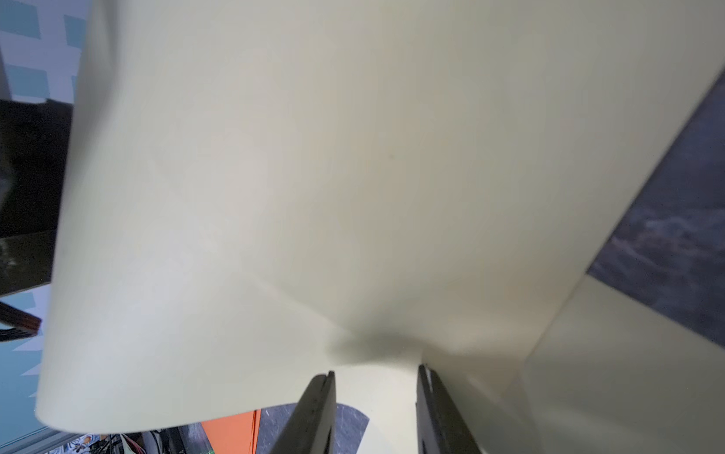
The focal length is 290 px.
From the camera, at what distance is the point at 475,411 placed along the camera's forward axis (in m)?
0.08

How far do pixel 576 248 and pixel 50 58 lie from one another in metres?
0.53

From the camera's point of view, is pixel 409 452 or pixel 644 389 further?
pixel 409 452

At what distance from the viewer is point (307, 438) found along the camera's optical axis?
0.07 metres

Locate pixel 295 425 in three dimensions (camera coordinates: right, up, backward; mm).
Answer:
(-17, -48, -75)

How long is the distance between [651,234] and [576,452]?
5.0 cm

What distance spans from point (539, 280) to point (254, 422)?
0.702ft

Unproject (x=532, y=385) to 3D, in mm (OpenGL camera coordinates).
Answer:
(43, -37, -72)

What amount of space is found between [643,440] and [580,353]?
0.02 metres

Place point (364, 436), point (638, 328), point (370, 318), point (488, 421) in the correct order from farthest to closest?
1. point (364, 436)
2. point (370, 318)
3. point (488, 421)
4. point (638, 328)

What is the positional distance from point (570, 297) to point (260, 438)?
21.8 centimetres

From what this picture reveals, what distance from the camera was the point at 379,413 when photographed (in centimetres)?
11.4

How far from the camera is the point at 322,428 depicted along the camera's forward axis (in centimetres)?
8.2

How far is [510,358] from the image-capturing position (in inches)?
2.91

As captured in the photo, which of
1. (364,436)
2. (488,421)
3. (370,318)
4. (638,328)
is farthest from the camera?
(364,436)

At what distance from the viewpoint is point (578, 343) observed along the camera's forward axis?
0.07 m

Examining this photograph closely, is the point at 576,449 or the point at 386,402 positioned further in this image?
the point at 386,402

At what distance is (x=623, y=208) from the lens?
0.06 m

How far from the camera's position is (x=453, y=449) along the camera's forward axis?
0.07m

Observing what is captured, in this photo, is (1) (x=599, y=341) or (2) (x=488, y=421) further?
(2) (x=488, y=421)

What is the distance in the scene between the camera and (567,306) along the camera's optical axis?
0.07 meters

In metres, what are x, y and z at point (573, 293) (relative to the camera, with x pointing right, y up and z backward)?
(0.048, -0.014, -0.064)
